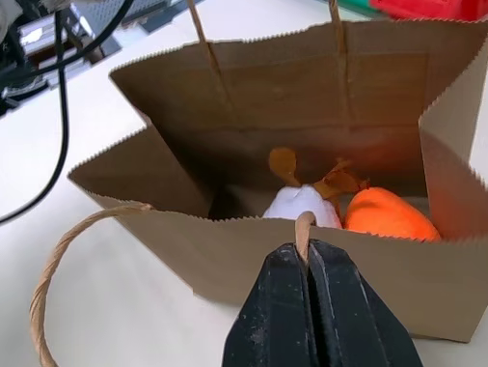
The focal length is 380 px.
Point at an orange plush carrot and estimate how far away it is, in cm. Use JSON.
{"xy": [380, 213], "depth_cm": 23.5}
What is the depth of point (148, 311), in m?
0.306
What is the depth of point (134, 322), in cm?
30.4
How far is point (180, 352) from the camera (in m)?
0.278
